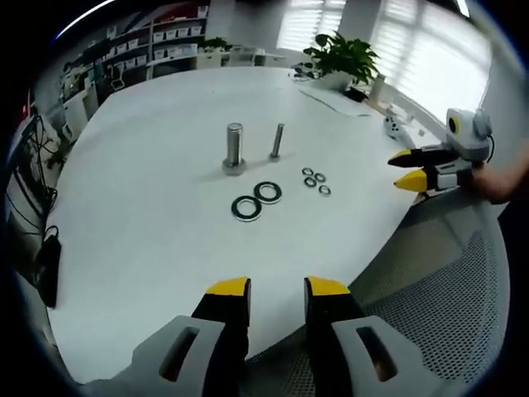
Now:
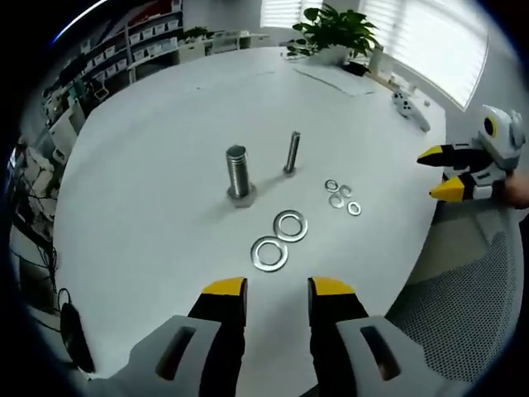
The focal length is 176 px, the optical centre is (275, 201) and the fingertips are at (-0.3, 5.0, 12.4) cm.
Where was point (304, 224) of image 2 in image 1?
[280, 193]
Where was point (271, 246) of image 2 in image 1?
[250, 204]
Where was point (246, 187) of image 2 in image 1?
[237, 157]
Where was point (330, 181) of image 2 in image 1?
[307, 169]
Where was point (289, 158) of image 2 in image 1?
[275, 145]
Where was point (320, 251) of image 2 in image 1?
[290, 214]
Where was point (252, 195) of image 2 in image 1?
[242, 167]
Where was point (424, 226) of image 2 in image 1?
[394, 219]
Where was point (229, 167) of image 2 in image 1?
[228, 138]
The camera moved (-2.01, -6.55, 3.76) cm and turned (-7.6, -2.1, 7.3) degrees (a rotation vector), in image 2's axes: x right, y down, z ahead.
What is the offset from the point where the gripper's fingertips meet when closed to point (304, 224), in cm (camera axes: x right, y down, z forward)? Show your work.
Same point in image 1: (280, 193)
Lens distortion: small
Corrected for the turn = (280, 193) rotated by (7.6, 2.1, -7.3) degrees = (284, 168)
Disparity in y = 168 - 224 = -56 px
Pixels from centre = 168 - 201 = -33 px
Depth = (focal length · move down - pixels from centre · move ahead) / disparity = (176 · (-6.55) - (-33) · 3.76) / (-56) = (-1152.8 - (-124.08)) / (-56) = -1028.72 / (-56) = 18.4 cm
Right of the camera ≈ 3.2 cm
Down from the camera ≈ 2.4 cm
Offset = (right, down, depth) - fingertips = (3.2, 2.4, 18.4) - (-0.3, 5.0, 12.4) = (3.5, -2.6, 6.0) cm
Would the fingertips close on that exact spot? no
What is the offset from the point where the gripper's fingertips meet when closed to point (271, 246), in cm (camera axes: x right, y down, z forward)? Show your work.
Same point in image 1: (250, 204)
Lens distortion: small
Corrected for the turn = (250, 204) rotated by (7.6, 2.1, -7.3) degrees = (256, 183)
Disparity in y = 183 - 246 = -63 px
Pixels from centre = 183 - 201 = -18 px
Depth = (focal length · move down - pixels from centre · move ahead) / disparity = (176 · (-6.55) - (-18) · 3.76) / (-63) = (-1152.8 - (-67.68)) / (-63) = -1085.12 / (-63) = 17.2 cm
Right of the camera = (x - centre x) · depth / focal length = (271 - 275) · 17.2 / 176 = -0.4 cm
Down from the camera = (y - centre y) · depth / focal length = (246 - 201) · 17.2 / 176 = 4.4 cm
Offset = (right, down, depth) - fingertips = (-0.4, 4.4, 17.2) - (-0.3, 5.0, 12.4) = (-0.1, -0.6, 4.8) cm
Would the fingertips close on that exact spot? no
